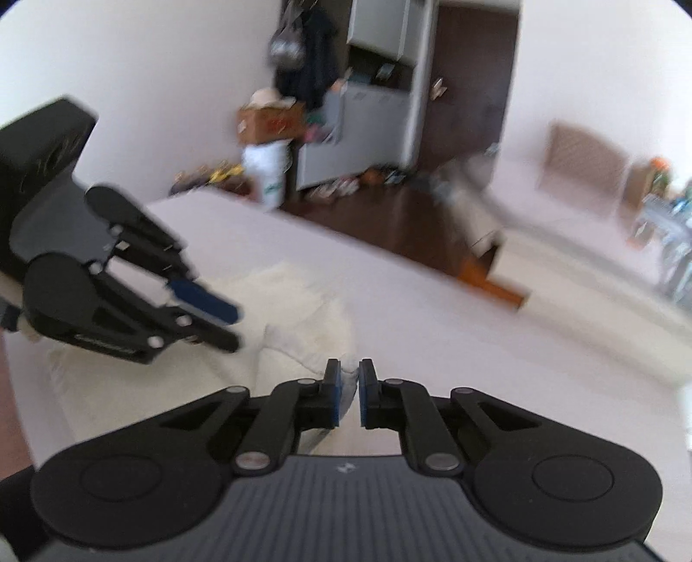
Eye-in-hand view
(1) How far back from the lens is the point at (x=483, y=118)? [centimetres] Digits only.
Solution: 267
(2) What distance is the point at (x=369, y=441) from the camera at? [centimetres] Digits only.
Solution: 17
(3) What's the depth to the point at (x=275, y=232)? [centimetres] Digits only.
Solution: 39
